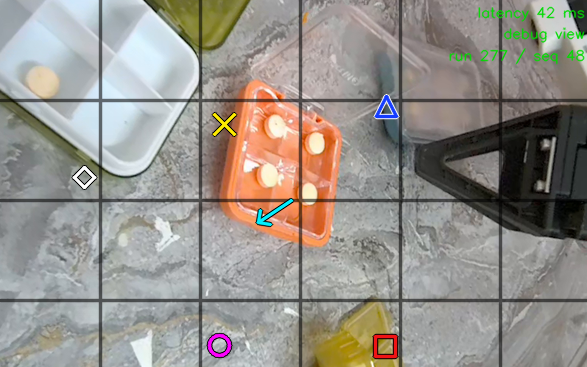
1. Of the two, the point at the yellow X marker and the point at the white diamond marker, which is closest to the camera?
point at the white diamond marker
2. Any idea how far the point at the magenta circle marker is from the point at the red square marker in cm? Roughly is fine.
12
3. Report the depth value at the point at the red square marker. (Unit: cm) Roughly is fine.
30
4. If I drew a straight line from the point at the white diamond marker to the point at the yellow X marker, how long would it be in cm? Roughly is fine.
7
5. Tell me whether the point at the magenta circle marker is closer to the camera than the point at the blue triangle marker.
Yes.
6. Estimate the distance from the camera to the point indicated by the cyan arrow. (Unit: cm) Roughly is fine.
24
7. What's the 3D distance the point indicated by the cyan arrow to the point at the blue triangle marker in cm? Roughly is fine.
14
